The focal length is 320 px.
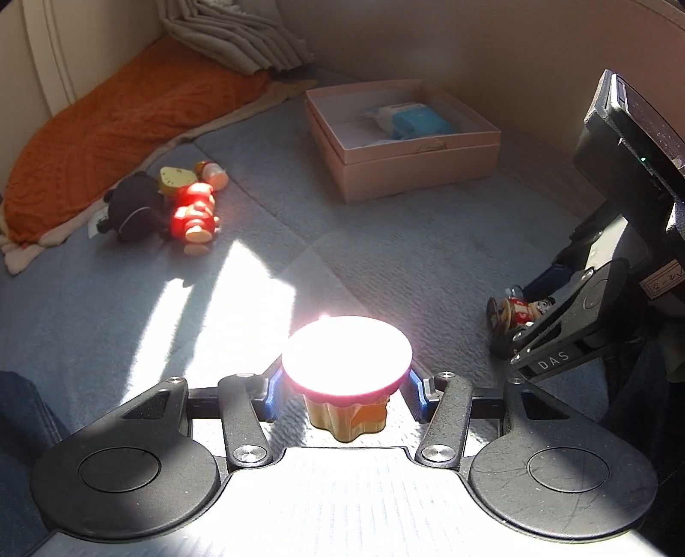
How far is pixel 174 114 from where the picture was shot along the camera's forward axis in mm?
447

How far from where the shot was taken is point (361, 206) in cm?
33.1

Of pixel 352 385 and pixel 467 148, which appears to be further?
pixel 467 148

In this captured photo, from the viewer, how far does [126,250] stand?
0.318 meters

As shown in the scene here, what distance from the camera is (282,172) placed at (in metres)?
0.377

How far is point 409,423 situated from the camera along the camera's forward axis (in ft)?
0.632

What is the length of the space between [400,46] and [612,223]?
1.665 feet

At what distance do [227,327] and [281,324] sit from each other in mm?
47

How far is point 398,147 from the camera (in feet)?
0.971

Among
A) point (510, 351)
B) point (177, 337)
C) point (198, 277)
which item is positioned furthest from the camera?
point (198, 277)

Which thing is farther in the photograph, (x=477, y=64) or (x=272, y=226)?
(x=477, y=64)

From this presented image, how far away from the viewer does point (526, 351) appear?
0.154 meters

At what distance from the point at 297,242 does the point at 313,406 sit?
0.216 meters

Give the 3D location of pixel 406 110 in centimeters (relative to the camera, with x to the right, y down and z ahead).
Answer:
(8.7, -23.5, 38.7)

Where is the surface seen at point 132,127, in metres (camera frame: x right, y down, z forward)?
(-0.364, -0.267, 0.414)

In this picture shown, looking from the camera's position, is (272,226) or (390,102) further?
(390,102)

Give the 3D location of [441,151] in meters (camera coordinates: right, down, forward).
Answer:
(0.106, -0.140, 0.311)

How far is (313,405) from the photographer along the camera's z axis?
4.22 inches

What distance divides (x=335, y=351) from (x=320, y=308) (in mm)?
139

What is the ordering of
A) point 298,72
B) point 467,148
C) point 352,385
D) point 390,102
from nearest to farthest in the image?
point 352,385 → point 467,148 → point 390,102 → point 298,72

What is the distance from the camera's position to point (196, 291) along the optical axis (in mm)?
274

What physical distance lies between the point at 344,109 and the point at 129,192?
323 millimetres

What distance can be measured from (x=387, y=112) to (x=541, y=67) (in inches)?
10.14
